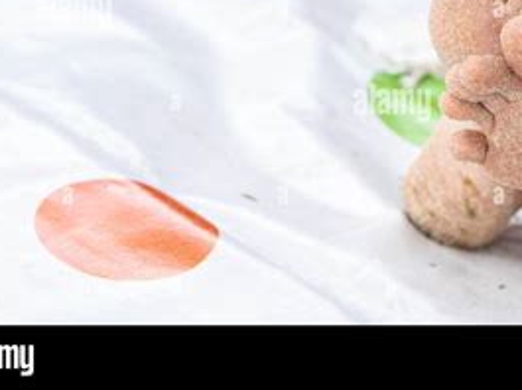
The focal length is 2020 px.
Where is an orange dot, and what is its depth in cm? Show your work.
Position in the image: (123, 231)
Opposite edges: (36, 217), (215, 243)
Size in pixels = √((215 − 36)² + (243 − 217)²) = 181 px
True size ≈ 13.9 cm
Depth = focal length × true size / size in pixels = 2020 × 13.9 / 181 = 155.1 cm
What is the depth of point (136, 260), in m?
1.52
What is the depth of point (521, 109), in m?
1.38
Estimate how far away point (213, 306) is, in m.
1.49
